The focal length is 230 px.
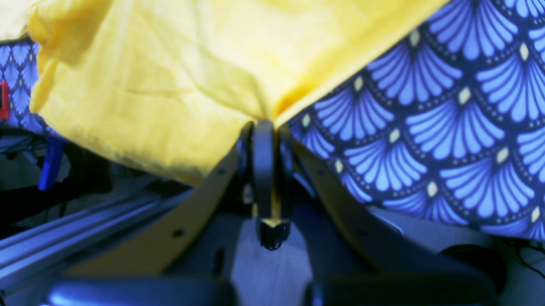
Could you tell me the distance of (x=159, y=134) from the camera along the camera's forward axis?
136 millimetres

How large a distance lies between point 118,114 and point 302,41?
0.117 meters

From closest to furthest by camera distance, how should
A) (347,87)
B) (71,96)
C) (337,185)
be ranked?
1. (337,185)
2. (347,87)
3. (71,96)

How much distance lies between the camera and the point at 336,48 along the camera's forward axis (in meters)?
0.103

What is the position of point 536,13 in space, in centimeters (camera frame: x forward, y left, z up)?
(8.1, -9.5, 5.0)

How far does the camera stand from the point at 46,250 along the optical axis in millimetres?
191

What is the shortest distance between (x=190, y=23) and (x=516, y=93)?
14.1cm

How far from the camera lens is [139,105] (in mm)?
136

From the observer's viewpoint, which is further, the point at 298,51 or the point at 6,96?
the point at 6,96

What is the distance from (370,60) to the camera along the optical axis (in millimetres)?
98

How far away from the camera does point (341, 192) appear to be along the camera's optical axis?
0.074 m

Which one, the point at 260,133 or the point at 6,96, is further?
the point at 6,96

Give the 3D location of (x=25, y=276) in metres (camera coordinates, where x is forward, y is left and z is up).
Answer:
(0.172, 0.187, -0.093)

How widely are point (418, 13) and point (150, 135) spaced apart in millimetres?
145

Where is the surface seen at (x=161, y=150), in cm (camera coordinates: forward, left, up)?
(13.8, 6.6, 0.2)

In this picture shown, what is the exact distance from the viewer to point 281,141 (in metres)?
0.096

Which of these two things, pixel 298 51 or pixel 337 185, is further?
pixel 298 51

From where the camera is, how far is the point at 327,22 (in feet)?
0.334

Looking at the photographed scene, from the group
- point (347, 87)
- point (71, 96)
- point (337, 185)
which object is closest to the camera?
point (337, 185)

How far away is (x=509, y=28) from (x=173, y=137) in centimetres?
15.6

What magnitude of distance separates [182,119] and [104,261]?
9.3cm

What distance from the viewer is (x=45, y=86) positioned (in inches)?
6.01

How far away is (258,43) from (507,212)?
0.424 ft
